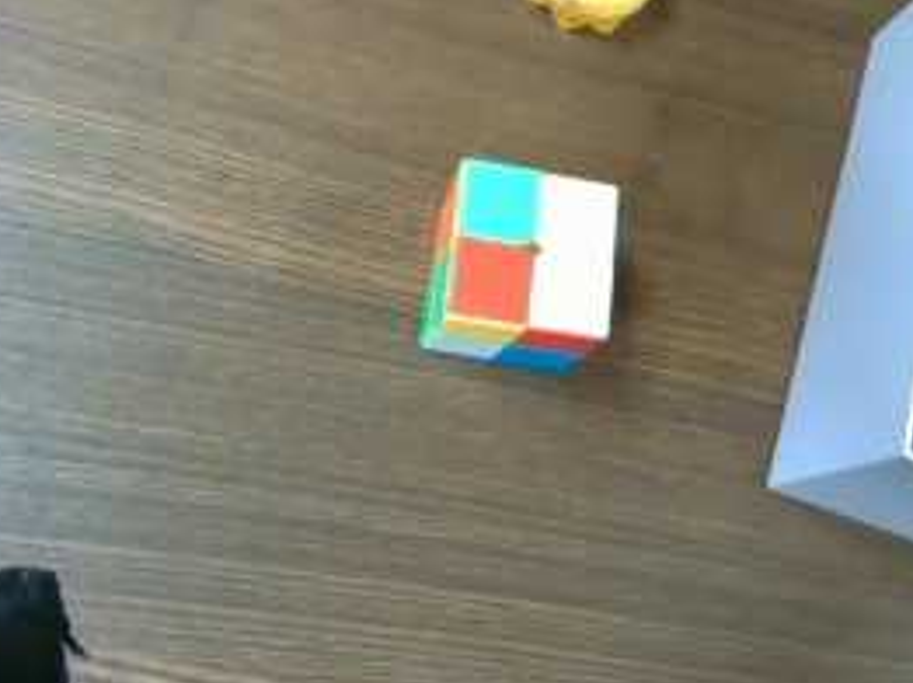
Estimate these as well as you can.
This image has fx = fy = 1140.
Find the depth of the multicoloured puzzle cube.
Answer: approximately 33.8cm
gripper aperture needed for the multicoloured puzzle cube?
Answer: approximately 5.3cm
